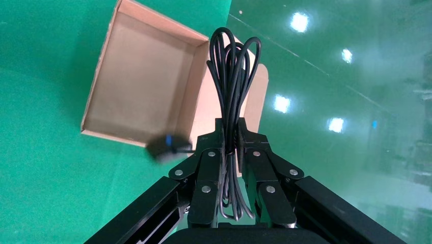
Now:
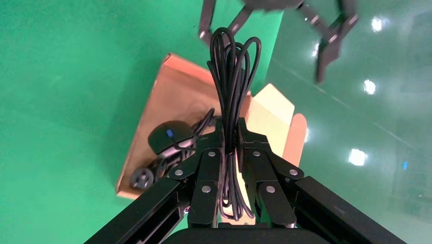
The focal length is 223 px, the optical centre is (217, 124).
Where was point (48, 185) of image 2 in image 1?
[7, 131]
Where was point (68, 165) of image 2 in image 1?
[26, 112]
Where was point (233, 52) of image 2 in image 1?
on the gripper
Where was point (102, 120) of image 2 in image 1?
[57, 67]
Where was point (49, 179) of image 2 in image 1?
[7, 125]
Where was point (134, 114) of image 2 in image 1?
[92, 61]
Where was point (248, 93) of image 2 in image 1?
[207, 40]
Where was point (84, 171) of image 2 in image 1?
[44, 118]
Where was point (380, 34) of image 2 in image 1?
out of view
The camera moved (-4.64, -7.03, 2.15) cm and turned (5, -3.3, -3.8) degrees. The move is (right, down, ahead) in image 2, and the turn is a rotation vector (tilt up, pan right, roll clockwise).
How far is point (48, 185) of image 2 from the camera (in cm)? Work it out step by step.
In image 1: (7, 131)
Lens distortion: small
Corrected for the turn = (7, 131) rotated by (-5, 3.3, 3.8) degrees = (29, 137)
Disparity in y = 137 − 185 = -48 px
Pixels from centre = 137 − 124 = 13 px
Depth = (focal length × move down − pixels from centre × move ahead) ÷ disparity = (223 × (-7.03) − 13 × 2.15) ÷ (-48) = (-1567.69 − 27.95) ÷ (-48) = -1595.64 ÷ (-48) = 33.2 cm
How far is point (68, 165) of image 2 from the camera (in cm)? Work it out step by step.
In image 1: (26, 112)
Lens distortion: small
Corrected for the turn = (26, 112) rotated by (-5, 3.3, 3.8) degrees = (48, 120)
Disparity in y = 120 − 165 = -45 px
Pixels from centre = 120 − 124 = -4 px
Depth = (focal length × move down − pixels from centre × move ahead) ÷ disparity = (223 × (-7.03) − (-4) × 2.15) ÷ (-45) = (-1567.69 − (-8.6)) ÷ (-45) = -1559.09 ÷ (-45) = 34.6 cm
